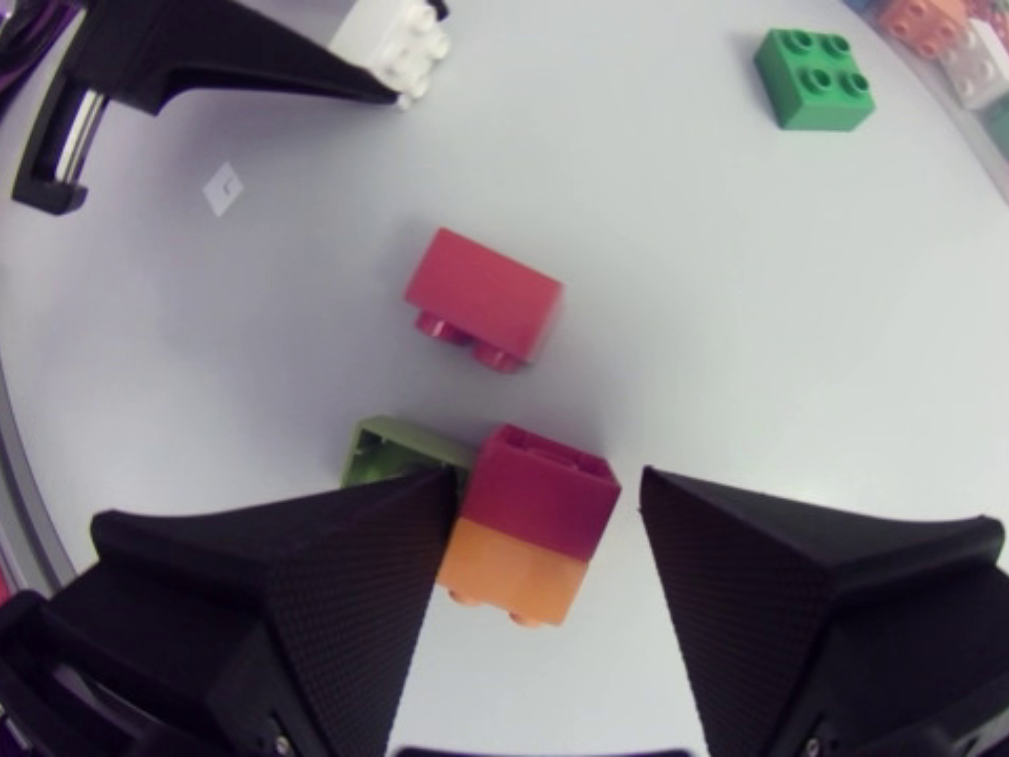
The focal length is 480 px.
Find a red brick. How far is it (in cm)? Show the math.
Pixel: (482, 299)
Endpoints: (415, 270), (543, 334)
Size in the image = sqrt((543 - 415)**2 + (334 - 270)**2) = 143 px
True size ~ 3.2 cm
Distance from the camera = focal length * true size / size in the image = 480 * 3.2 / 143 = 10.7 cm
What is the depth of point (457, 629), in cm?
13.0
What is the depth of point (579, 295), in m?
0.134
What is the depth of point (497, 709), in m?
0.128
